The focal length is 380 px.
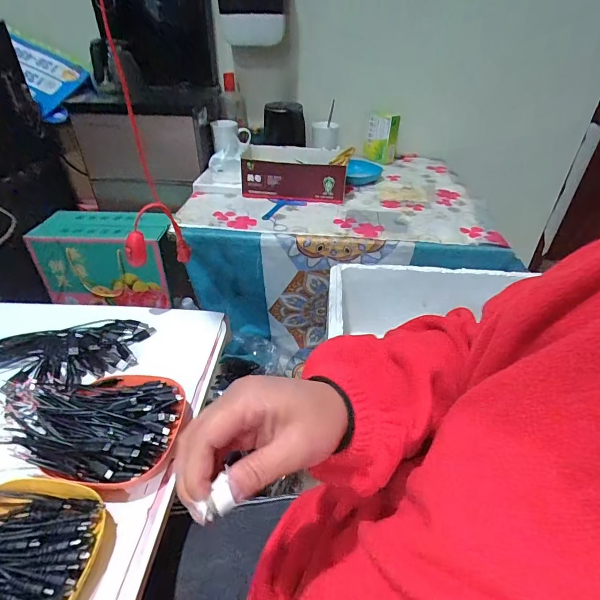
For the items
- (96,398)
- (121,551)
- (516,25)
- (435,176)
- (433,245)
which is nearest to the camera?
(121,551)

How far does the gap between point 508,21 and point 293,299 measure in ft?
2.048

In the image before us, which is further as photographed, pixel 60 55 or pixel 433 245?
pixel 60 55

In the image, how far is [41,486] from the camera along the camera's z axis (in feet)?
1.206

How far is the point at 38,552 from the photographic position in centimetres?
31.6

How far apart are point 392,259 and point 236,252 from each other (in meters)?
0.334

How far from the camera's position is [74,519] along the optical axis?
1.125 ft

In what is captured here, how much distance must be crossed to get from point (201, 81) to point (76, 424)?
0.945 metres

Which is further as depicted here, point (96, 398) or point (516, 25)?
point (516, 25)

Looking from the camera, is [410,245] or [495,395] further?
[410,245]

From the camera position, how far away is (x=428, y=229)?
82.2 centimetres

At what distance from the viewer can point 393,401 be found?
0.278 m

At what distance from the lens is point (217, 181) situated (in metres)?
0.946

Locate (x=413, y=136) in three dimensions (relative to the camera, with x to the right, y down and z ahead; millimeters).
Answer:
(342, -496, 1152)

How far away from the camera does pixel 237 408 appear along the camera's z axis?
0.761 feet

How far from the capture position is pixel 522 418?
0.712 feet

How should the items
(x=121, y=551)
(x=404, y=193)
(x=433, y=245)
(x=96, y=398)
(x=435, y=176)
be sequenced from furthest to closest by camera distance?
1. (x=435, y=176)
2. (x=404, y=193)
3. (x=433, y=245)
4. (x=96, y=398)
5. (x=121, y=551)

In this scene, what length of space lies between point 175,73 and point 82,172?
14.25 inches

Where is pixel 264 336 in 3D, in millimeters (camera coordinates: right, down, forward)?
(-93, 95, 1006)

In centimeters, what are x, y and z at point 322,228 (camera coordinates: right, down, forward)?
(4.8, -15.6, 82.5)

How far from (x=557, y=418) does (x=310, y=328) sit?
2.632ft

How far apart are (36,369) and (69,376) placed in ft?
0.152

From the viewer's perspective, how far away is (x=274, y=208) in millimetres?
890
